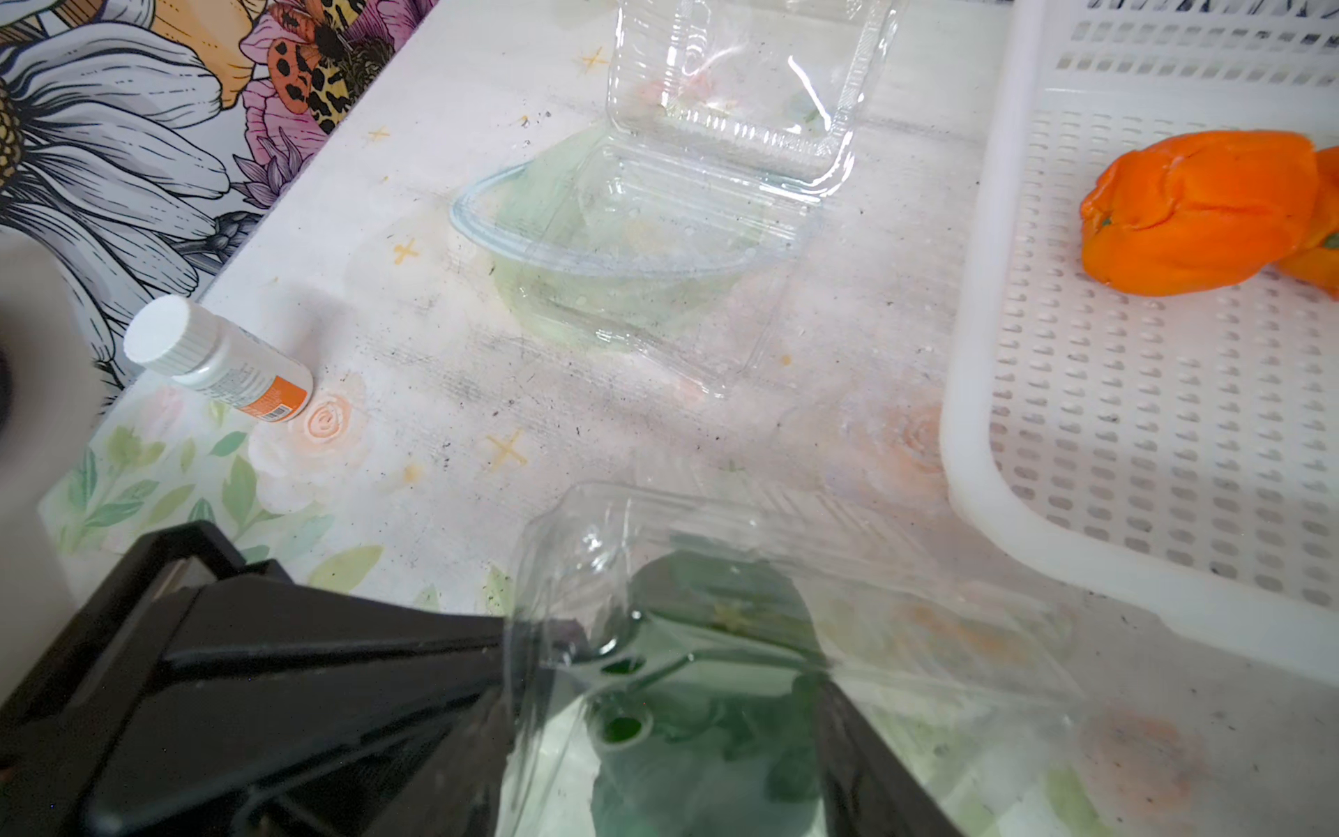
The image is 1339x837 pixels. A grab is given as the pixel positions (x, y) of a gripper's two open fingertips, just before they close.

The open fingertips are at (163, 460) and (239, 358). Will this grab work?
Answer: No

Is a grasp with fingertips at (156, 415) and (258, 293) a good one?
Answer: Yes

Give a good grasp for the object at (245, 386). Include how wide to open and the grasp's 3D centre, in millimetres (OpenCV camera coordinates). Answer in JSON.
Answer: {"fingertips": [[179, 408], [248, 311]], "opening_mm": 63, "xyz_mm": [-261, -43, 276]}

